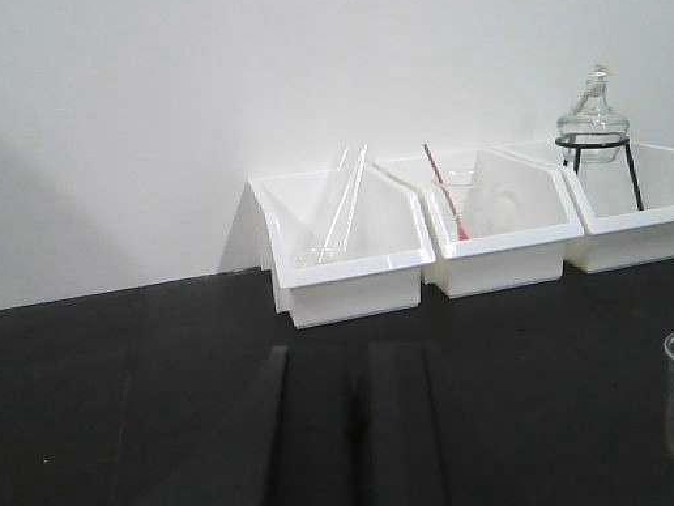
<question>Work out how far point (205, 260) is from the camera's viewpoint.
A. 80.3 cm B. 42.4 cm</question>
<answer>A</answer>
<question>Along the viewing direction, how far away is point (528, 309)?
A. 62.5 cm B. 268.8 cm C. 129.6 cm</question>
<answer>A</answer>
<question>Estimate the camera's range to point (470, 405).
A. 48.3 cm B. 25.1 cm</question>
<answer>A</answer>
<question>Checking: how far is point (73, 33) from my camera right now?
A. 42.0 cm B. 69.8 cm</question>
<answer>B</answer>
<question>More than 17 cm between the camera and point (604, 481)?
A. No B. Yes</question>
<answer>B</answer>
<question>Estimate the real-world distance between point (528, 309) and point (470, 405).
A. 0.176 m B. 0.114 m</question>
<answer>A</answer>
